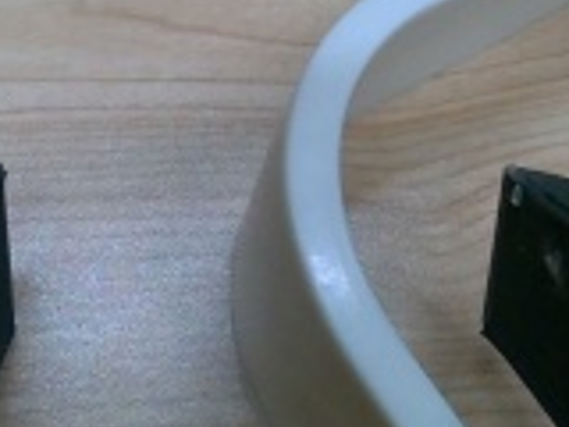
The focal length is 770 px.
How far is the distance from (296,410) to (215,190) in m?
0.039

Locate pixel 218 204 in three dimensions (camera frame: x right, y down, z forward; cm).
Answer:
(-1.0, -0.1, 11.6)

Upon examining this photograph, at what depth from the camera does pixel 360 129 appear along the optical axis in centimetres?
12.8

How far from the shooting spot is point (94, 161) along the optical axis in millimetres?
116

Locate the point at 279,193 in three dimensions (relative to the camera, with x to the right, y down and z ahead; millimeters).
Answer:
(-1, -2, 85)

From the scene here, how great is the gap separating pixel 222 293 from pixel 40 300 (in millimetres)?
25

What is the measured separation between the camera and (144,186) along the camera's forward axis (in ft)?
0.378

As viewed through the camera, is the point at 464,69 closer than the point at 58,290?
No

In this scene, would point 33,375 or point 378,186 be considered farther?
point 378,186

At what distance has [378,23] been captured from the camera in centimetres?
9.8

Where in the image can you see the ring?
(336, 233)

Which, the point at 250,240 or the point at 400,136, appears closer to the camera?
the point at 250,240

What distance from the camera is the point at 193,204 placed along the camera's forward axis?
115 millimetres

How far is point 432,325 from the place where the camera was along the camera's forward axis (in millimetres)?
113

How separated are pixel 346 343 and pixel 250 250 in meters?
0.025

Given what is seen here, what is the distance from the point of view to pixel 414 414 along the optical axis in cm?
7.3

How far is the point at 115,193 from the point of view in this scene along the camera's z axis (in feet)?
0.373

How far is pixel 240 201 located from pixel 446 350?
3.6 centimetres
